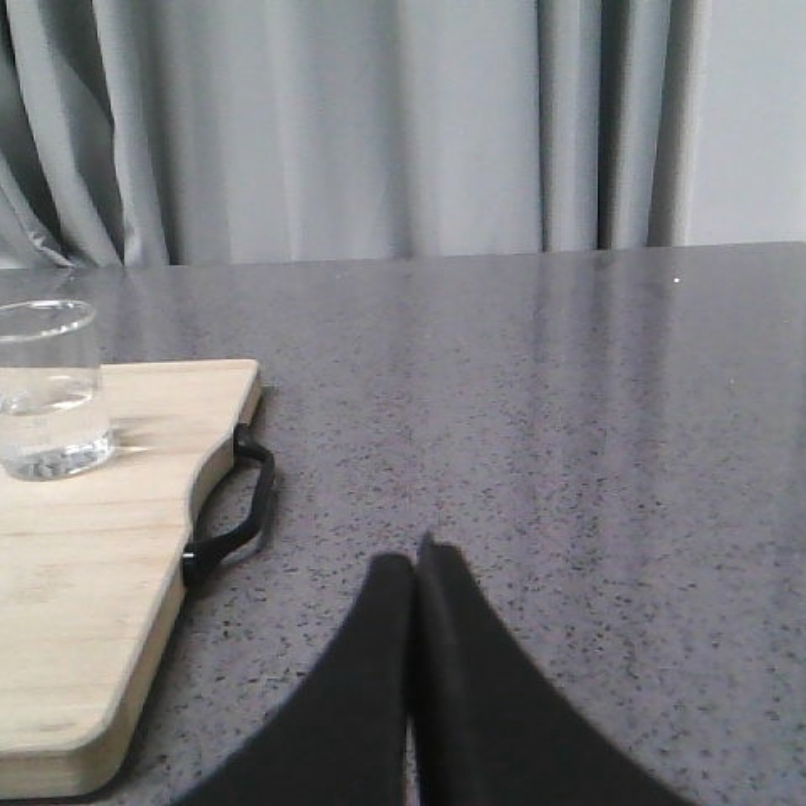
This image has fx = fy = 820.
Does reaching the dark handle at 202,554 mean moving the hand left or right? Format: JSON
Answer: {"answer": "left"}
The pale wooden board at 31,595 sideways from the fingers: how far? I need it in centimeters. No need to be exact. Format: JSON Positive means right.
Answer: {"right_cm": -12}
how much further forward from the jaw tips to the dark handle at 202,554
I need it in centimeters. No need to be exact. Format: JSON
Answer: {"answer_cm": 15}
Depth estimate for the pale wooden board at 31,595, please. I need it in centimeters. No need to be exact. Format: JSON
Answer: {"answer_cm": 25}
